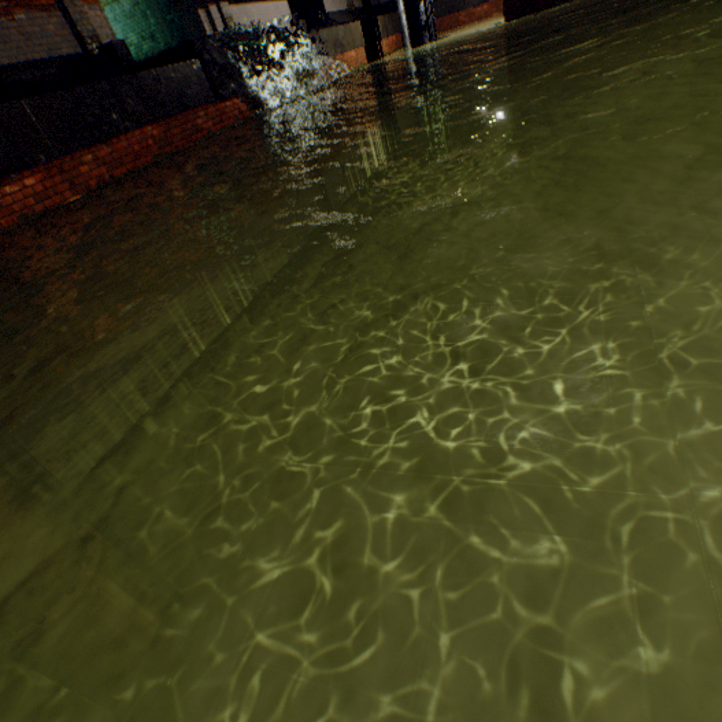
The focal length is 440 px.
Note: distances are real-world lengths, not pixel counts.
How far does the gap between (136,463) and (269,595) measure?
2.98 meters

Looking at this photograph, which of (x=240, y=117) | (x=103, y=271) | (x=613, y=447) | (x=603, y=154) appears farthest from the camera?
(x=603, y=154)

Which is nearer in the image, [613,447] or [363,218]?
[613,447]

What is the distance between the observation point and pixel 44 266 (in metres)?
5.85

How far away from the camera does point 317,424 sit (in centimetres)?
717

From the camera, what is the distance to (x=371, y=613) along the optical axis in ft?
15.3

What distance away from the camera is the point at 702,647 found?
3515 mm

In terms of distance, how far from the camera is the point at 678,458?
16.1ft

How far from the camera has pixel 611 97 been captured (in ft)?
41.0

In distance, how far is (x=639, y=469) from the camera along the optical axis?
16.2ft

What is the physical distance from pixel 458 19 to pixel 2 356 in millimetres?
23474

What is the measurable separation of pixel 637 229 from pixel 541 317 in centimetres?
324

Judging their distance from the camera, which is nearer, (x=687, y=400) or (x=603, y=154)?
(x=687, y=400)

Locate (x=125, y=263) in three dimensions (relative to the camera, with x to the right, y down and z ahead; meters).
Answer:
(-3.64, -1.50, 6.90)

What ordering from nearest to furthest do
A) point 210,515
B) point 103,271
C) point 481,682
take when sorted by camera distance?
point 481,682 < point 210,515 < point 103,271

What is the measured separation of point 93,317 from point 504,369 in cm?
634

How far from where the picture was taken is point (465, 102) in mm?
22419

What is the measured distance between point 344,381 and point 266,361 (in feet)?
5.41

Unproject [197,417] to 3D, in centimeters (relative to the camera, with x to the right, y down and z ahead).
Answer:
(-271, 95, 735)

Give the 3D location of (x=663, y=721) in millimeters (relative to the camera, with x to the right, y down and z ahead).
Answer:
(2333, 2776, 3257)

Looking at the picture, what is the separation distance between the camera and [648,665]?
3561 millimetres

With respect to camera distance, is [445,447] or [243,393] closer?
[445,447]

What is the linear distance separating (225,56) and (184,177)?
116 inches
